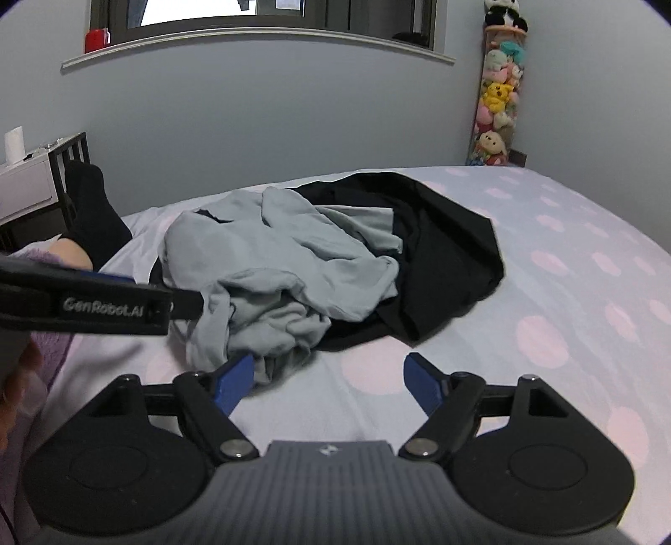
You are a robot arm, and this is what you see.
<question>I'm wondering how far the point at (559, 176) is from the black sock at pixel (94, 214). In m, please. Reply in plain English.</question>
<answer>Straight line: 2.044 m.</answer>
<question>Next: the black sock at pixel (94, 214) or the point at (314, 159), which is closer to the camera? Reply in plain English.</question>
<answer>It's the black sock at pixel (94, 214).</answer>
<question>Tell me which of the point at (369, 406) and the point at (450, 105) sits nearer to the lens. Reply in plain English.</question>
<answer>The point at (369, 406) is nearer.</answer>
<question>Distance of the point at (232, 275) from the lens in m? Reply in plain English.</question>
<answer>Roughly 0.207 m.</answer>
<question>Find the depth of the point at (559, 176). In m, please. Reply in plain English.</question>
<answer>The depth is 1.394 m.</answer>
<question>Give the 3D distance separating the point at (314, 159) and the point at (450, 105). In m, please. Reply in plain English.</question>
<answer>Roughly 0.939 m in a straight line.</answer>
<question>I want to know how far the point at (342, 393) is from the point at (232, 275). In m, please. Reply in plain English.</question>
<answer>Just about 0.122 m.</answer>
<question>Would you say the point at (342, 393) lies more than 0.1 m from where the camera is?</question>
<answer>Yep</answer>
